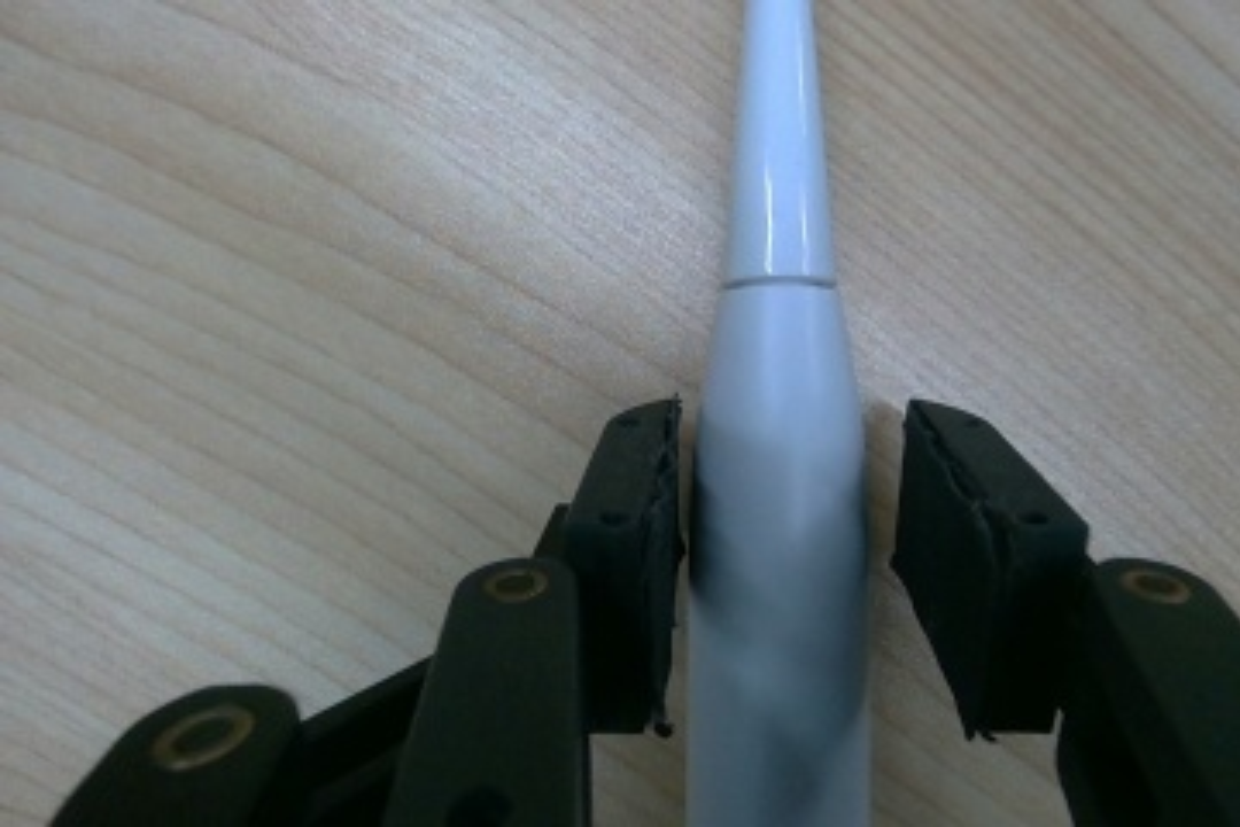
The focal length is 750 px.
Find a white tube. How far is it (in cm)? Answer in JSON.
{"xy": [776, 549], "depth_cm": 8.2}
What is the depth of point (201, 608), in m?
0.113
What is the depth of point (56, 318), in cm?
11.3
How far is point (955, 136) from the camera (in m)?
0.114
